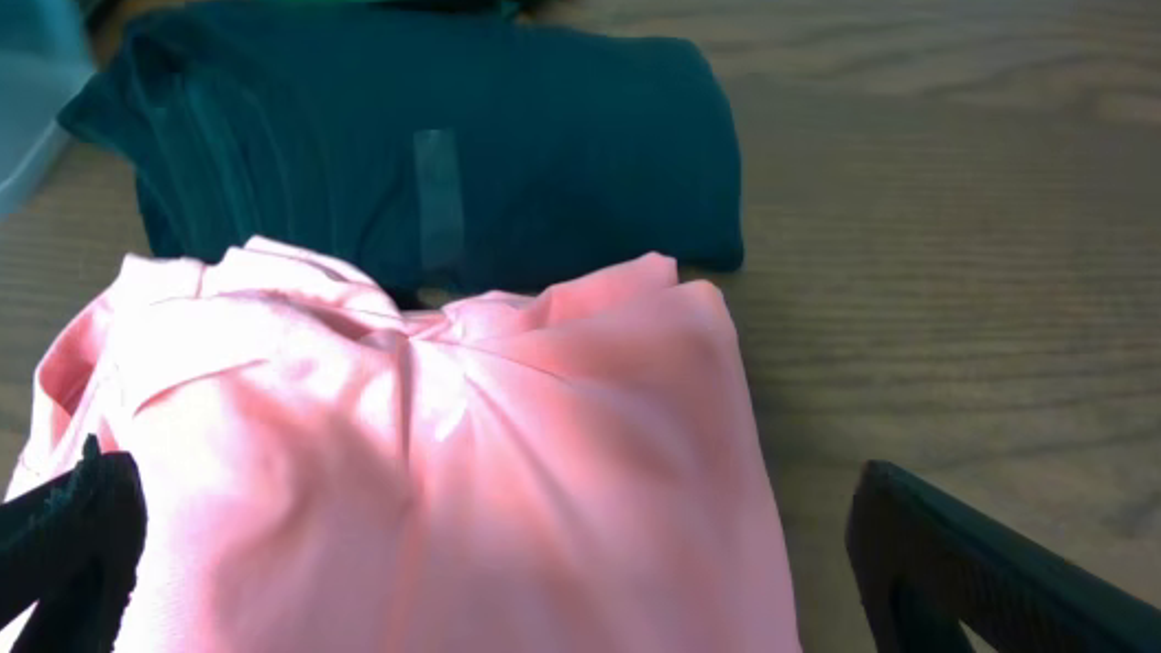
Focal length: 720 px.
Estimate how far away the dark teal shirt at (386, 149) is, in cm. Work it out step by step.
Actual span: about 22.6 cm
Endpoints: (61, 121), (738, 180)
Span in the image = sqrt((738 - 61)^2 + (180 - 121)^2) = 680 px
Distance = focal length * actual span / span in the image = 720 * 22.6 / 680 = 23.9 cm
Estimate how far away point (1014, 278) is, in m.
0.252
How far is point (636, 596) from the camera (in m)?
0.150
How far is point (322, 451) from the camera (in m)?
0.158
